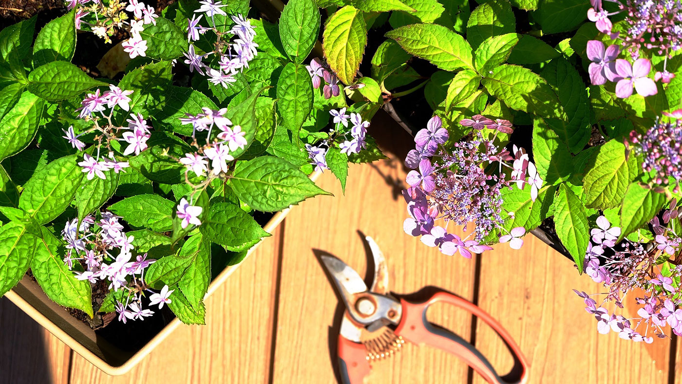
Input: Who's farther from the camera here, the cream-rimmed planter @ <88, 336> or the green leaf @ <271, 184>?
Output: The cream-rimmed planter
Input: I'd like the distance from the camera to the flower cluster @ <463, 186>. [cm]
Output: 63.1cm
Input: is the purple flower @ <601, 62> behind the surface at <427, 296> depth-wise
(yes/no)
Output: No
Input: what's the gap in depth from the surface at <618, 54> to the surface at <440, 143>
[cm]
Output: 8.6cm
